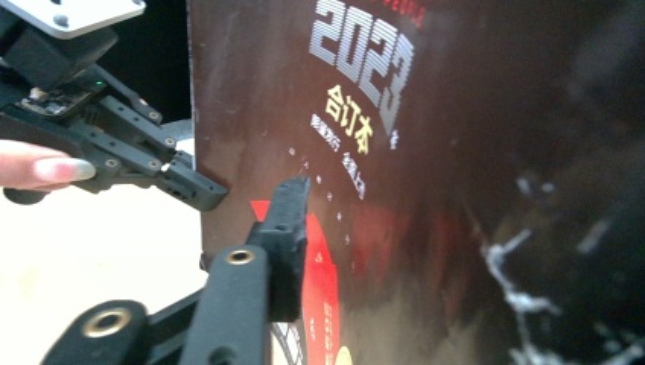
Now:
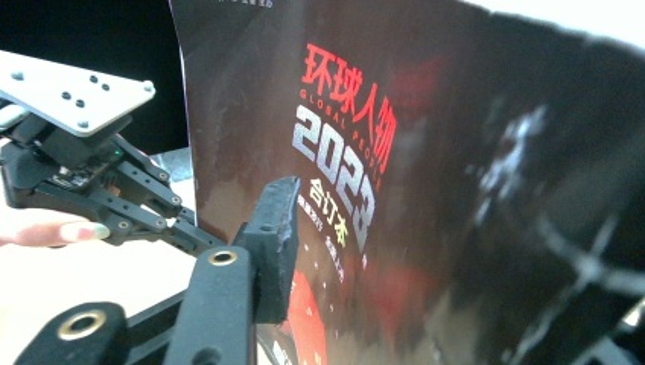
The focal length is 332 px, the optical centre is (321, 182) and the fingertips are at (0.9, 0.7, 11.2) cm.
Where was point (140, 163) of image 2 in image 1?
[127, 99]
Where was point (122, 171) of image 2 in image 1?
[106, 105]
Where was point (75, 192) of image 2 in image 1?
[51, 121]
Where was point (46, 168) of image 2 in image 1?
[11, 90]
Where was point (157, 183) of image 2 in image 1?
[147, 122]
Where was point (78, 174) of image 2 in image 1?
[53, 100]
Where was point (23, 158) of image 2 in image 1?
out of view
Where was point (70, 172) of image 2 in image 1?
[44, 96]
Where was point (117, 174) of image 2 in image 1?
[100, 109]
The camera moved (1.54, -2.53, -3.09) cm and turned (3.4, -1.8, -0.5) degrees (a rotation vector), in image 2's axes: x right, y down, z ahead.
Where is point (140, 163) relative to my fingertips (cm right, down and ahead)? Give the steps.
Same point in image 1: (127, 99)
Lens distortion: small
Corrected for the turn = (127, 99) rotated by (-3.4, 1.8, 0.5) degrees = (144, 119)
Disparity in y = 119 - 163 = -44 px
Pixels from centre = 119 - 182 = -63 px
Depth = (focal length × move down - pixels from centre × move ahead) / disparity = (332 × (-2.53) - (-63) × (-3.09)) / (-44) = (-839.96 - 194.67) / (-44) = -1034.63 / (-44) = 23.5 cm
Right of the camera = (x - centre x) × depth / focal length = (140 - 321) × 23.5 / 332 = -12.8 cm
Down from the camera = (y - centre y) × depth / focal length = (163 - 182) × 23.5 / 332 = -1.3 cm
From the fingertips = (right, down, depth) - fingertips = (-12.8, -1.3, 23.5) - (0.9, 0.7, 11.2) = (-13.7, -2.0, 12.3) cm
Is that point where the fingertips would close? no
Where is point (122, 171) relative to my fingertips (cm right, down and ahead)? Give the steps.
Same point in image 1: (106, 105)
Lens distortion: small
Corrected for the turn = (106, 105) rotated by (-3.4, 1.8, 0.5) degrees = (124, 125)
Disparity in y = 125 - 171 = -46 px
Pixels from centre = 125 - 182 = -57 px
Depth = (focal length × move down - pixels from centre × move ahead) / disparity = (332 × (-2.53) - (-57) × (-3.09)) / (-46) = (-839.96 - 176.13) / (-46) = -1016.09 / (-46) = 22.1 cm
Right of the camera ≈ -13.4 cm
Down from the camera ≈ -0.8 cm
From the fingertips = (right, down, depth) - fingertips = (-13.4, -0.8, 22.1) - (0.9, 0.7, 11.2) = (-14.3, -1.5, 10.9) cm
Is that point where the fingertips would close? no
